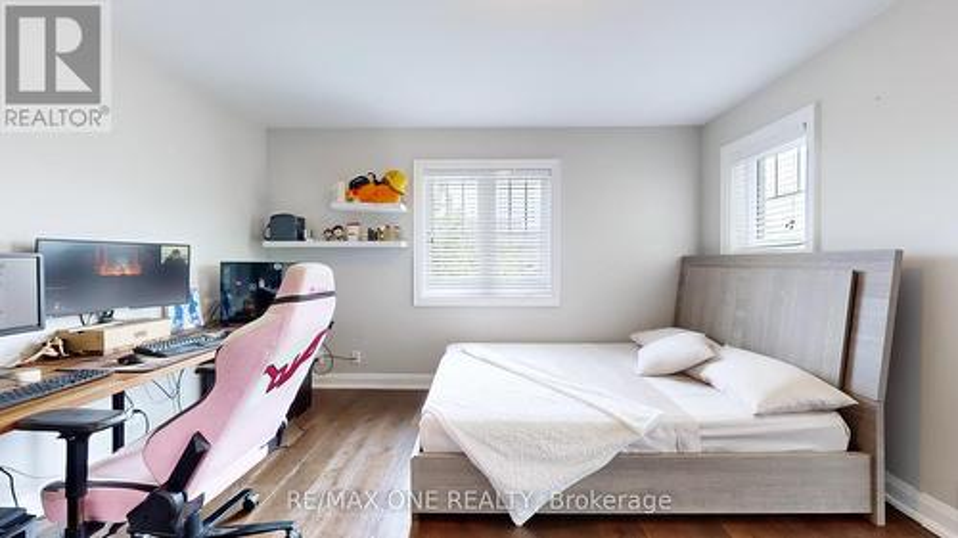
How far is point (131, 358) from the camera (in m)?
2.03
